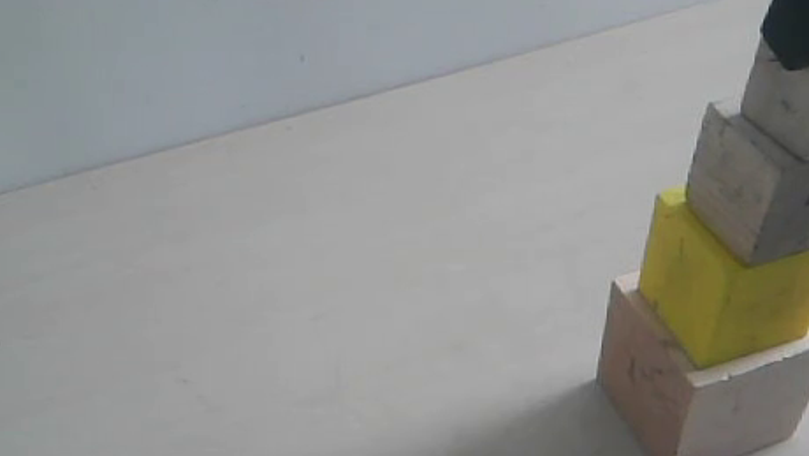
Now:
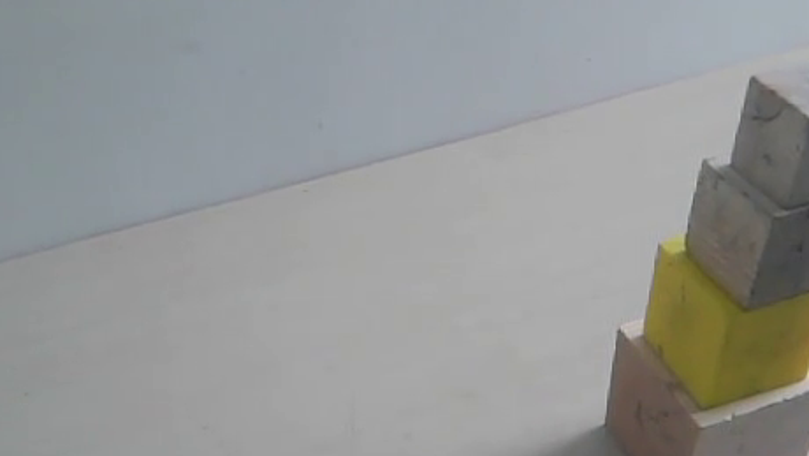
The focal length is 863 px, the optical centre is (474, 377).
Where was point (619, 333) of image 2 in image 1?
[614, 286]
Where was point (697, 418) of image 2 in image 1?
[692, 377]
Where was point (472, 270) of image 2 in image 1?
[461, 214]
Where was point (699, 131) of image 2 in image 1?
[701, 65]
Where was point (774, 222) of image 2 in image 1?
[783, 174]
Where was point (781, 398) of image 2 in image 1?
[780, 357]
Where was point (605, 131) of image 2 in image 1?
[603, 64]
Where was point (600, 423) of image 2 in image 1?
[592, 378]
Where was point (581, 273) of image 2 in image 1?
[575, 218]
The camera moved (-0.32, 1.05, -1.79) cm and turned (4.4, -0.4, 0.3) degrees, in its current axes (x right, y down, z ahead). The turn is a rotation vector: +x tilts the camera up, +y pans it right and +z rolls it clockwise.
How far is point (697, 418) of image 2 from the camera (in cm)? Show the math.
In image 1: (692, 377)
Lens distortion: small
With the camera's turn undone = (692, 377) rotated by (-4.4, 0.4, -0.3) degrees = (699, 442)
Parallax in y = 442 - 418 = 24 px
Pixels from centre = 442 - 377 = 65 px
Depth = (focal length * move down - pixels from centre * move ahead) / parallax = (863 * 1.05 - 65 * (-1.79)) / 24 = (906.15 - (-116.35)) / 24 = 1022.5 / 24 = 42.6 cm
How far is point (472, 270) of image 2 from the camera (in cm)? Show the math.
In image 1: (461, 214)
Lens distortion: small
With the camera's turn undone = (461, 214) rotated by (-4.4, 0.4, -0.3) degrees = (466, 282)
Parallax in y = 282 - 270 = 12 px
Pixels from centre = 282 - 377 = -95 px
Depth = (focal length * move down - pixels from centre * move ahead) / parallax = (863 * 1.05 - (-95) * (-1.79)) / 12 = (906.15 - 170.05) / 12 = 736.1 / 12 = 61.3 cm
